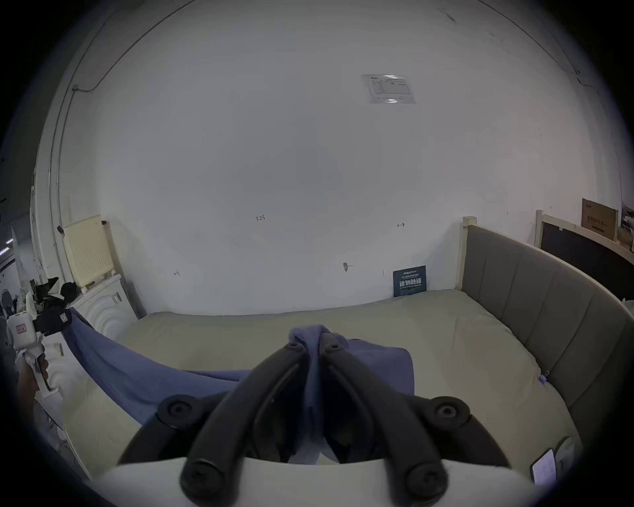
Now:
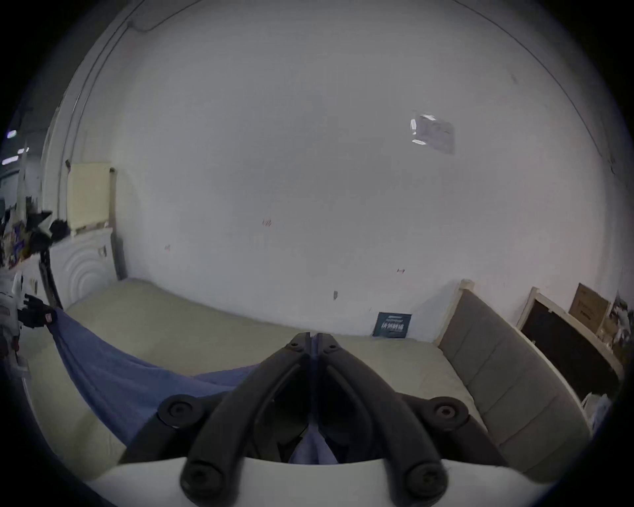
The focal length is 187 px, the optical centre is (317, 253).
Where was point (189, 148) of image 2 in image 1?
[169, 176]
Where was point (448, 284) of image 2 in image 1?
[451, 226]
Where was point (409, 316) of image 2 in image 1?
[423, 267]
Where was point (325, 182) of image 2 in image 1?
[302, 164]
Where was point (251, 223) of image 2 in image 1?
[246, 223]
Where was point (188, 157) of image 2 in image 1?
[172, 184]
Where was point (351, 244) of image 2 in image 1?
[344, 213]
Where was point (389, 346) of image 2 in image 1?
[413, 303]
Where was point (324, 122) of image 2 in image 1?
[285, 112]
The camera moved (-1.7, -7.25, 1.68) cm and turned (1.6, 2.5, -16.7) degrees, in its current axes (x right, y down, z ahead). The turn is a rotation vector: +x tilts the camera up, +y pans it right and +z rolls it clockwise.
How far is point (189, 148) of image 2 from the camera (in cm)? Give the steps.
Same point in image 1: (169, 176)
Lens distortion: too large to triangulate
Estimated depth ≈ 70.4 cm
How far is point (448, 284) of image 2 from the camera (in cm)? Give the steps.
Same point in image 1: (451, 226)
Lens distortion: too large to triangulate
Estimated depth ≈ 74.7 cm
